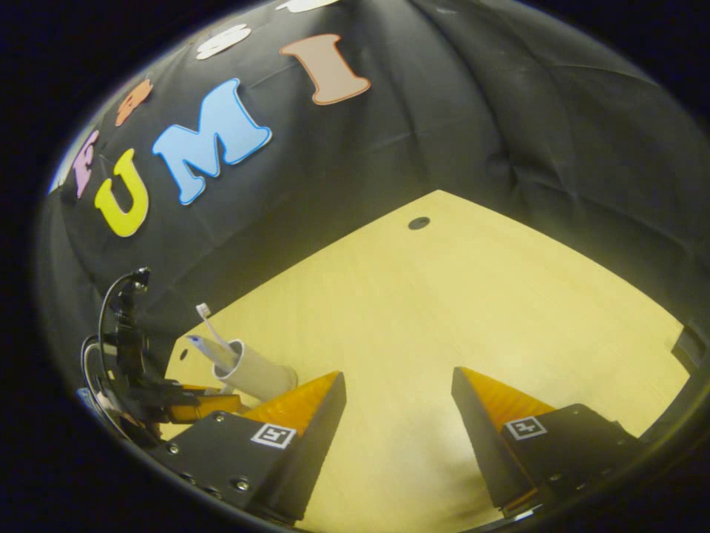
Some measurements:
Query: which one is more distant point (328, 260) or point (506, 358)
Result: The more distant is point (328, 260).
Query: Depth to point (294, 420), please. Give it in cm.
Result: Approximately 8.6 cm.
Query: Looking at this photo, what's the depth of point (204, 243)? Give it in cm.
Result: 63.9 cm or so.
Query: How do point (425, 191) and point (527, 328) compare, which is closer to the camera?
Result: Point (527, 328) is in front.
Query: Point (367, 363) — depth? Give it in cm.
Result: Depth: 30.0 cm.
Query: Tell me the distance between point (506, 358) and point (328, 260). Give it in cm.
Result: I'd say 49.6 cm.
